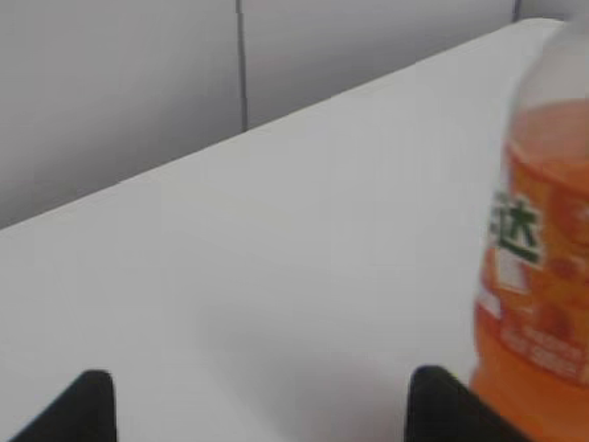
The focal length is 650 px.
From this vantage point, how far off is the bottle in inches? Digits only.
6.0
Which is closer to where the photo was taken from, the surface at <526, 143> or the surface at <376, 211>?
surface at <526, 143>
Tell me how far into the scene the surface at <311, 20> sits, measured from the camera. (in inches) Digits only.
26.2
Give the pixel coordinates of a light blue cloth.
not in this picture
